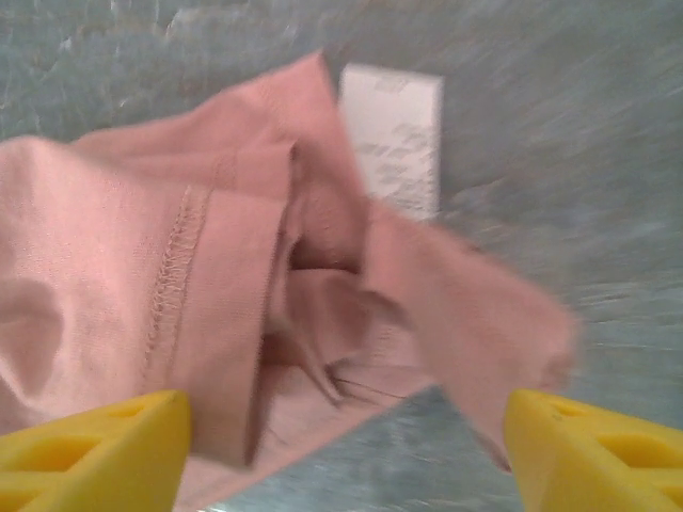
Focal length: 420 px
Between the spot at (557,100) and the spot at (642,371), how far is it?
(A) 0.366 m (B) 0.056 m (C) 0.196 m (D) 0.105 m
D
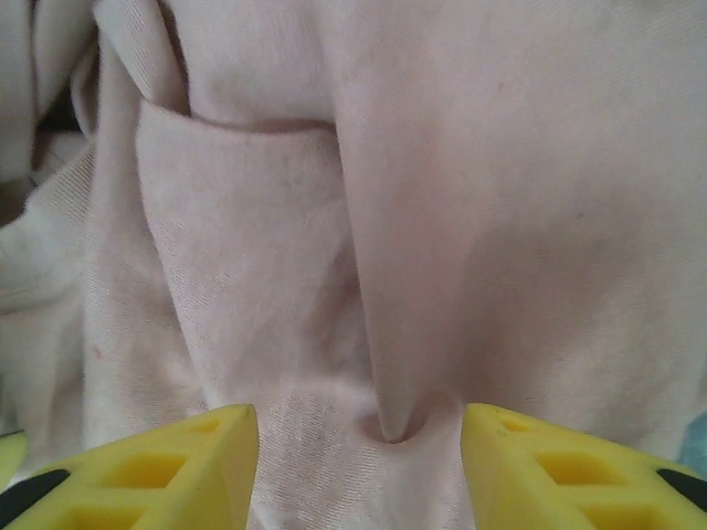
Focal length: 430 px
Between the spot at (530,391) and the spot at (356,412), how far is it?
(A) 0.045 m (B) 0.154 m (C) 0.102 m (D) 0.068 m
A
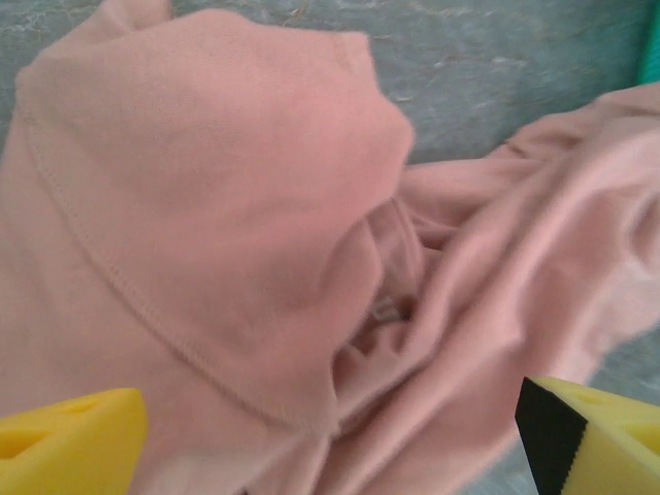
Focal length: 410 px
Between the spot at (541,416) and the spot at (512,279), how far is it?
(A) 0.041 m (B) 0.027 m (C) 0.098 m (D) 0.064 m
C
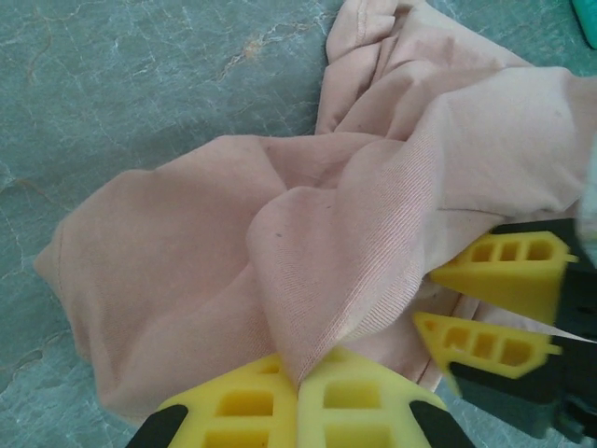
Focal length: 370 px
Between the spot at (115,94) and the spot at (515,360), how far is it?
(A) 0.072 m (B) 0.128 m (C) 0.225 m
C
